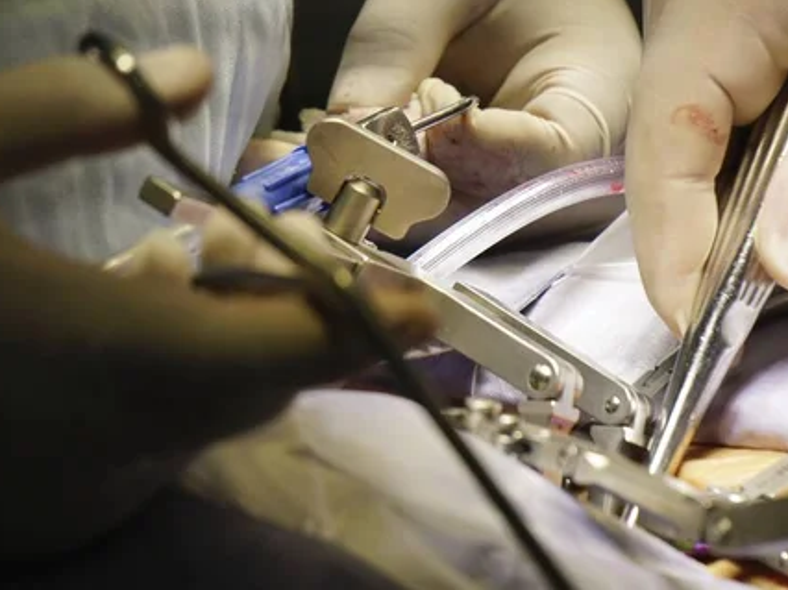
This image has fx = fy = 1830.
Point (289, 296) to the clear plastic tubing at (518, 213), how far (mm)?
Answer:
They're about 245 mm apart.
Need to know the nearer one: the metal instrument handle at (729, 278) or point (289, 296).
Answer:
Should be point (289, 296).
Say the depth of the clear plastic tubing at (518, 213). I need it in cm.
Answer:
57.9 cm, roughly.
